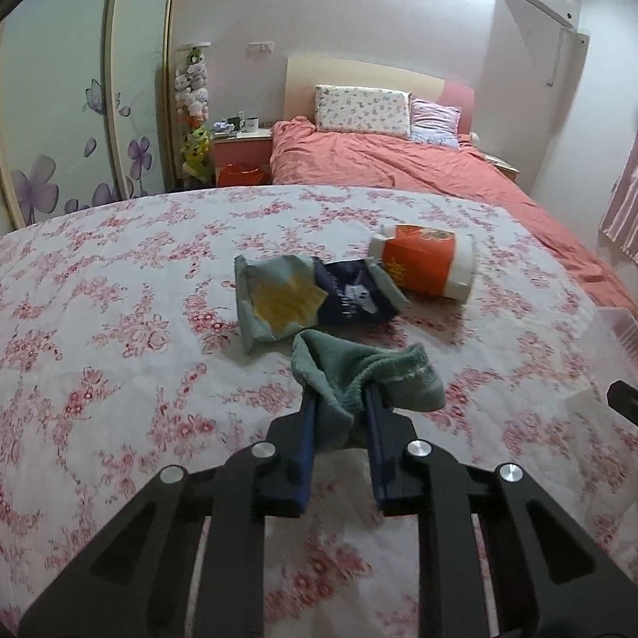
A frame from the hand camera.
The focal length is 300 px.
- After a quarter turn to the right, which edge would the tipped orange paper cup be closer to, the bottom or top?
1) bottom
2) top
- 1)
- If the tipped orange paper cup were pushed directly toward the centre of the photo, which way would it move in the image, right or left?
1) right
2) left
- 2)
